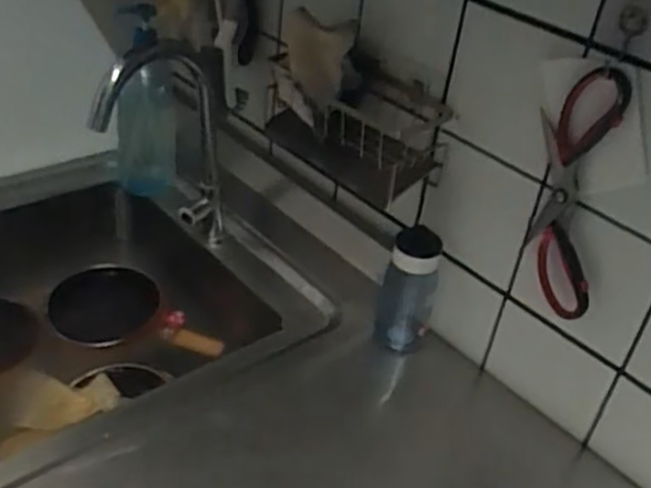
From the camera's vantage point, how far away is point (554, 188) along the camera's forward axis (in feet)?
2.403

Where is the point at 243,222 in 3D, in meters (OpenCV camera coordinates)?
(-0.130, -0.033, 1.138)

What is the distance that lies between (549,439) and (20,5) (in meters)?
0.988

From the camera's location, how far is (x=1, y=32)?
3.829ft

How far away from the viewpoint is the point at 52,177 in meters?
1.205

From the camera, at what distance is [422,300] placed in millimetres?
895

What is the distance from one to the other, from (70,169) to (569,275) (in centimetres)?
85.6

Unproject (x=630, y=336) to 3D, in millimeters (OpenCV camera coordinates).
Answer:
(311, 94, 724)

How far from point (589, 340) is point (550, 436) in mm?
141

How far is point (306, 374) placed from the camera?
0.879 meters

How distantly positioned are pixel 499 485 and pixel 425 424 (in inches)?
4.22

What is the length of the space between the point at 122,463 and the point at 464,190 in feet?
1.557

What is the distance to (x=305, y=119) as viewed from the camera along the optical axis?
35.06 inches

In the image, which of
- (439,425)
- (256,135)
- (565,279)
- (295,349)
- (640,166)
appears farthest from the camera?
(256,135)

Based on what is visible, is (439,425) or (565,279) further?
(439,425)

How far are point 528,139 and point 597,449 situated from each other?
1.174ft

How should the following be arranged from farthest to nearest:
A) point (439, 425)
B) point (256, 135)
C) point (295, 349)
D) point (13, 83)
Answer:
point (13, 83)
point (256, 135)
point (295, 349)
point (439, 425)

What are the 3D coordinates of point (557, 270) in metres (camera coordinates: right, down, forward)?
(0.243, 0.028, 0.747)

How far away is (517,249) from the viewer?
2.660 ft

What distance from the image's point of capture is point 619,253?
0.696m

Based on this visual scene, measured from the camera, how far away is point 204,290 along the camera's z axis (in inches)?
48.85

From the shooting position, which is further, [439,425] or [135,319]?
[135,319]

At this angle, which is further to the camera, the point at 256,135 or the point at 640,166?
the point at 256,135
